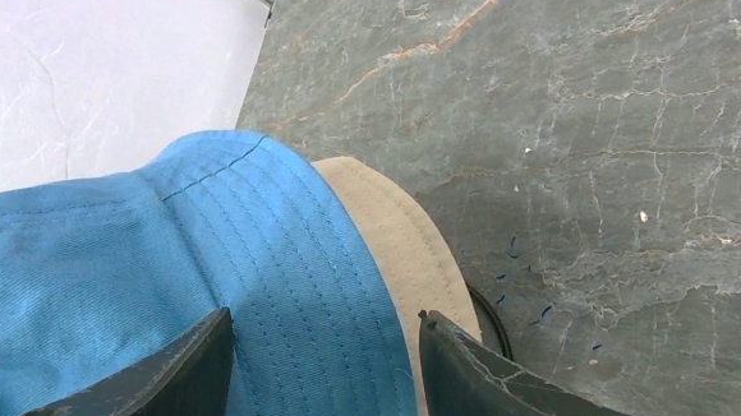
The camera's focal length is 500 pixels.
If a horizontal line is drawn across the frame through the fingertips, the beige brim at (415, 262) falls above it.
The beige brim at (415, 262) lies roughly 5 cm from the fingertips.
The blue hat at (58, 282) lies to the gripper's left.
